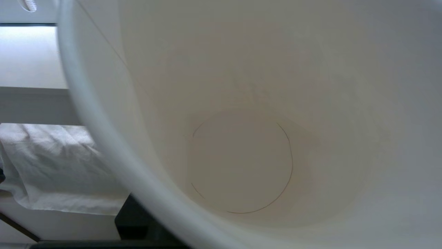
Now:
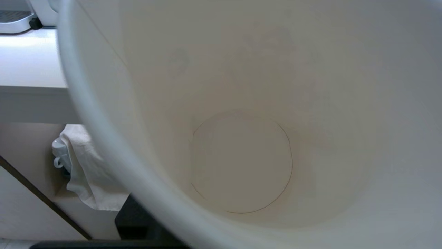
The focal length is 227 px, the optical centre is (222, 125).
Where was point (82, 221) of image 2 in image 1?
[23, 222]
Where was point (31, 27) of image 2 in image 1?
out of view
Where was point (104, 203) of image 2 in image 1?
[40, 202]
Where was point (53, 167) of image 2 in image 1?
out of view
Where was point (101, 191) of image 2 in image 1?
[37, 190]
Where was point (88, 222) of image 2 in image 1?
[31, 222]
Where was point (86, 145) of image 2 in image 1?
[18, 144]
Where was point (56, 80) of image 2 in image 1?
out of view
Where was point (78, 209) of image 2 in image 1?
[14, 210]
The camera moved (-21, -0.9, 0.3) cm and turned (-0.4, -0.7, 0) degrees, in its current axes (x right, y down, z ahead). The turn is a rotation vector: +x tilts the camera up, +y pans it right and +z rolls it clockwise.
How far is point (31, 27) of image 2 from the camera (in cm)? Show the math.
Match in image 1: out of view, so can't triangulate
Depth by eye ≈ 60.6 cm
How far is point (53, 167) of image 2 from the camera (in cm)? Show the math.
Match in image 1: out of view, so can't triangulate
Depth by eye ≈ 77.2 cm
